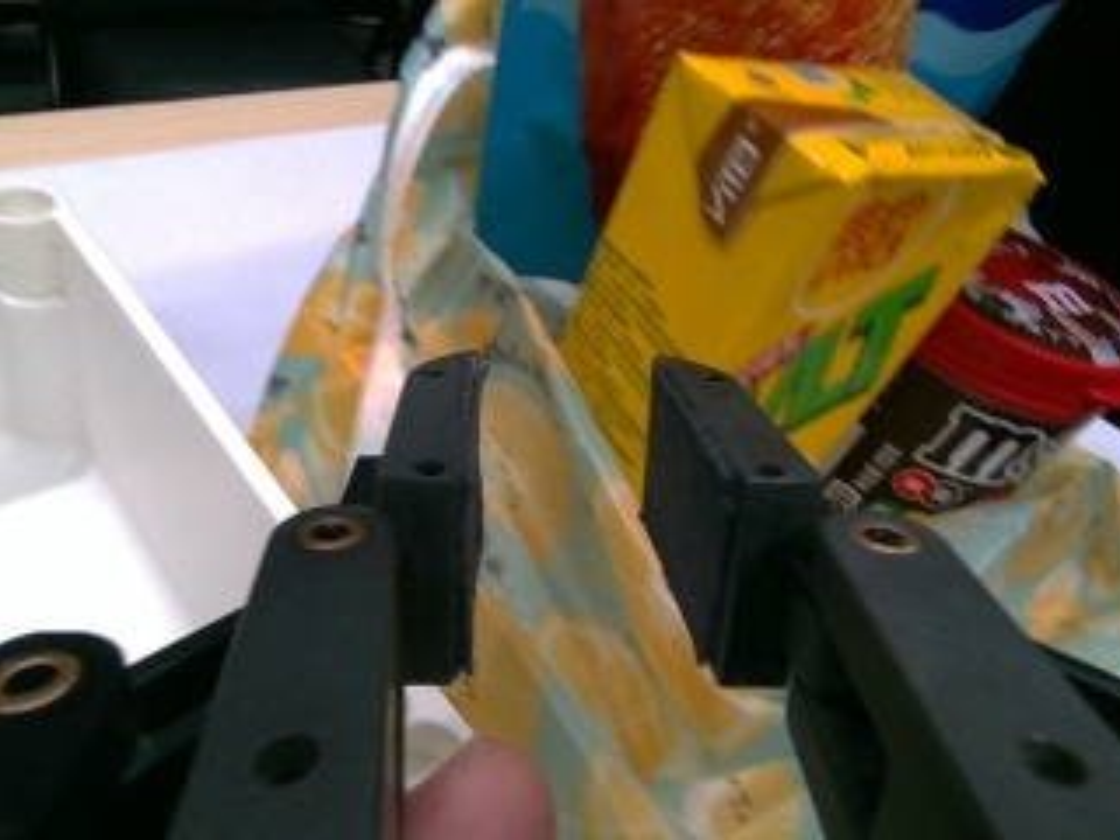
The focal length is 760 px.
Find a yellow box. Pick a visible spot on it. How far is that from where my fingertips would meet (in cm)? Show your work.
Where the fingertips would meet: pixel (582, 433), depth ≈ 11.2 cm
Yellow box: pixel (820, 201), depth ≈ 11.6 cm
Ahead = object depth − fingertip depth = 11.6 − 11.2 = 0.4 cm
Right of the fingertips ≈ 3.7 cm
Down from the fingertips ≈ -3.5 cm
Total distance = √(ahead² + right² + down²) = √(0.4² + 3.7² + (-3.5)²) = 5.1 cm
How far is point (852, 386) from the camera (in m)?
0.17
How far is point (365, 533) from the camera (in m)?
0.07
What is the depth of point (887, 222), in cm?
12.7
